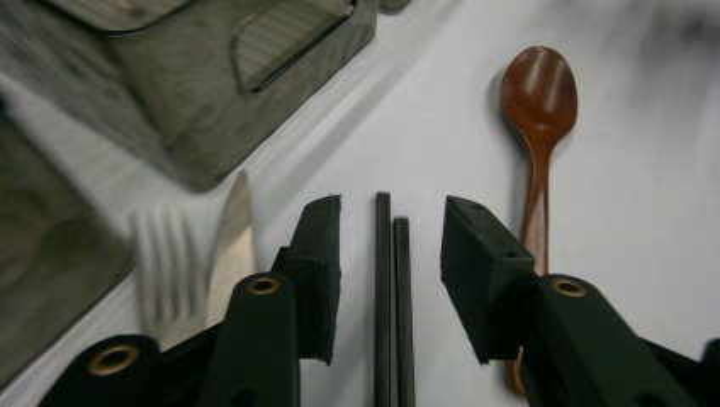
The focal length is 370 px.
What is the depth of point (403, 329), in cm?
13.7
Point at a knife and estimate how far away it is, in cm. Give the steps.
Location: (233, 258)
Endpoints: (214, 247), (253, 254)
Span in the image = √((253 − 214)² + (254 − 247)²) = 40 px
True span ≈ 1.5 cm
Distance = focal length × true span ÷ span in the image = 370 × 1.5 ÷ 40 = 13.9 cm
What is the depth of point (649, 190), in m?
0.183
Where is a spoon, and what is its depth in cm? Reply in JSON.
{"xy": [539, 92], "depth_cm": 18.8}
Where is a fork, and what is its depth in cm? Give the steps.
Location: (170, 270)
Endpoints: (139, 283), (205, 276)
Span in the image = √((205 − 139)² + (283 − 276)²) = 66 px
True span ≈ 2.5 cm
Distance = focal length × true span ÷ span in the image = 370 × 2.5 ÷ 66 = 14.0 cm
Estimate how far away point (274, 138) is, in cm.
18.2
